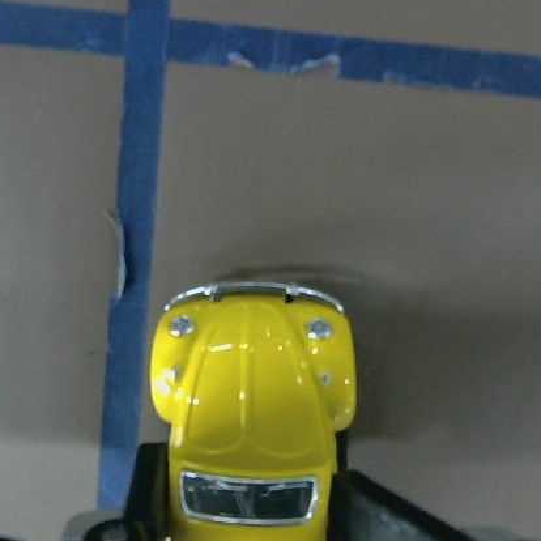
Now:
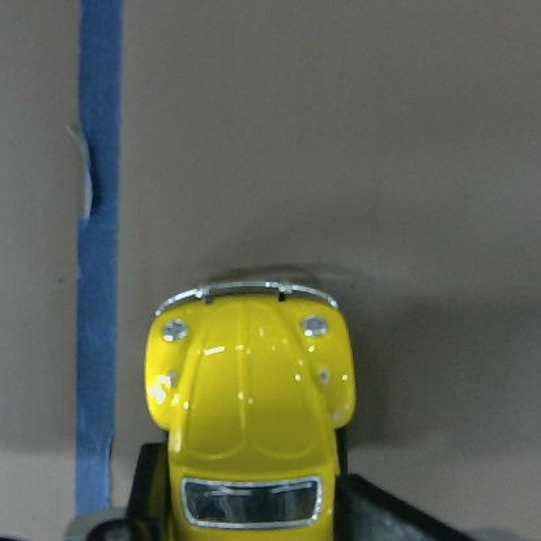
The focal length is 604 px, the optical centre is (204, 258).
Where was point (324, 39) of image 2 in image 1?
[353, 142]
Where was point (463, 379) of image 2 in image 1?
[468, 461]
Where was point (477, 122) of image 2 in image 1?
[494, 224]
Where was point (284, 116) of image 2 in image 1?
[310, 211]
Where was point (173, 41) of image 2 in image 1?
[209, 137]
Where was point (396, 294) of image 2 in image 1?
[408, 380]
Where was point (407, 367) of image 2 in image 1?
[415, 448]
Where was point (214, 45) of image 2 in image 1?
[248, 143]
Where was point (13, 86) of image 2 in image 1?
[56, 173]
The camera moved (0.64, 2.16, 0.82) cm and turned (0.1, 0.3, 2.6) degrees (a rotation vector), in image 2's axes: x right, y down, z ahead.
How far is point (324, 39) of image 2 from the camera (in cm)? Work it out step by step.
In image 1: (353, 142)
Lens distortion: small
With the camera's turn undone = (353, 142) rotated by (-0.1, -0.3, -2.6) degrees = (344, 137)
Disparity in y = 137 - 39 = 98 px
Pixels from centre = 137 - 258 = -121 px
Depth = (focal length · move down - pixels from centre · move ahead) / disparity = (604 · 2.16 - (-121) · 0.82) / 98 = (1304.64 - (-99.22)) / 98 = 1403.86 / 98 = 14.3 cm
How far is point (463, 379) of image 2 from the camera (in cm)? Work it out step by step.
In image 1: (468, 461)
Lens distortion: small
With the camera's turn undone = (468, 461) rotated by (-0.1, -0.3, -2.6) degrees = (473, 450)
Disparity in y = 450 - 379 = 71 px
Pixels from centre = 450 - 258 = 192 px
Depth = (focal length · move down - pixels from centre · move ahead) / disparity = (604 · 2.16 - 192 · 0.82) / 71 = (1304.64 - 157.44) / 71 = 1147.2 / 71 = 16.2 cm
